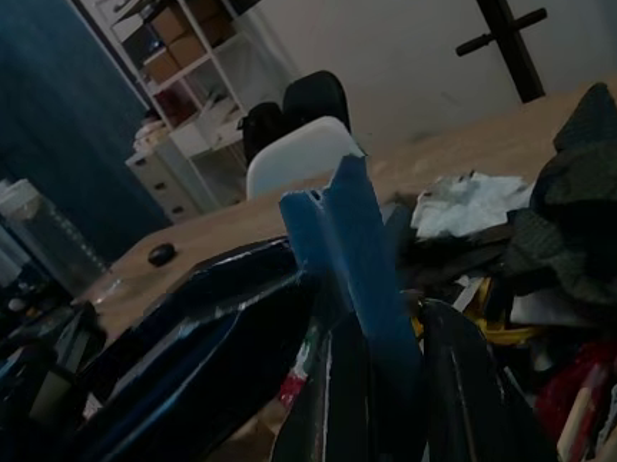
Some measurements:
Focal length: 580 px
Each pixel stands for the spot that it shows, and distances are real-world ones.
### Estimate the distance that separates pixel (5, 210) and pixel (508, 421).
Looks like 939 mm.

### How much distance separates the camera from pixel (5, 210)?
Around 884 mm.

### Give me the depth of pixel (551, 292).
I'd say 235 mm.

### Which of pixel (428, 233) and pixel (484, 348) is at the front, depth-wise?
Pretty sure it's pixel (484, 348).

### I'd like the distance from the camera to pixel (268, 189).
The camera is 1139 mm from pixel (268, 189).

